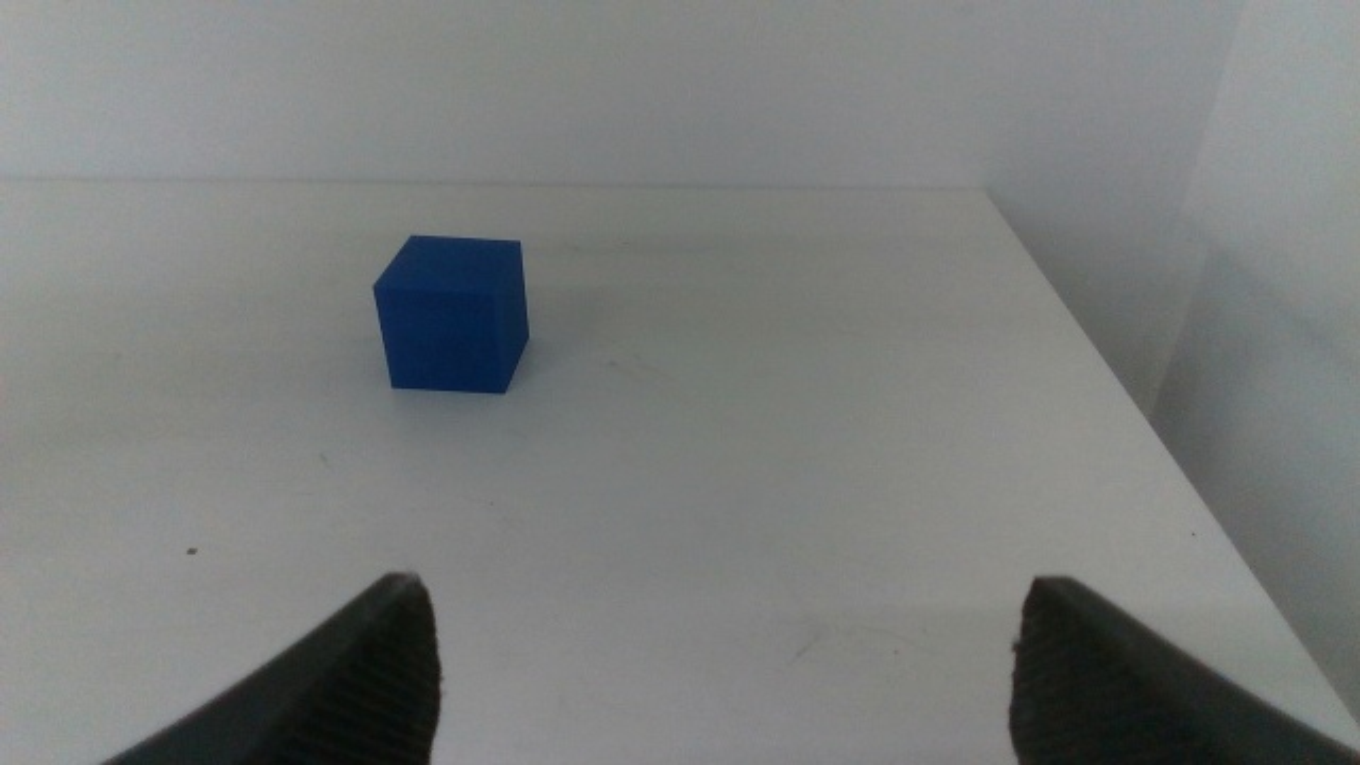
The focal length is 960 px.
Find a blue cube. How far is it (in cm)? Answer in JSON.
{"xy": [451, 283], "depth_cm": 40.5}
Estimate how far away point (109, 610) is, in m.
0.323
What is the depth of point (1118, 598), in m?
0.333
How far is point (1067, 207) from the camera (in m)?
0.656
